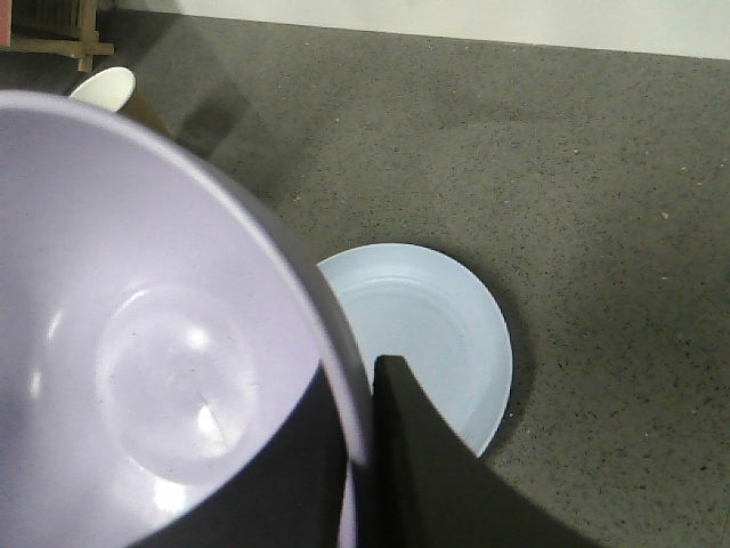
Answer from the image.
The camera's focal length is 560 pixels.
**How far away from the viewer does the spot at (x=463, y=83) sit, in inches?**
25 in

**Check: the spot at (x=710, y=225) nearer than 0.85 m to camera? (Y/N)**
Y

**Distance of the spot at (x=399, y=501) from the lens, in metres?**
0.07 m

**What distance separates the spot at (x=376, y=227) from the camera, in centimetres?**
56 cm

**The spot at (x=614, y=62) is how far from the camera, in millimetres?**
583 mm

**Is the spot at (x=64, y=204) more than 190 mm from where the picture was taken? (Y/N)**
N

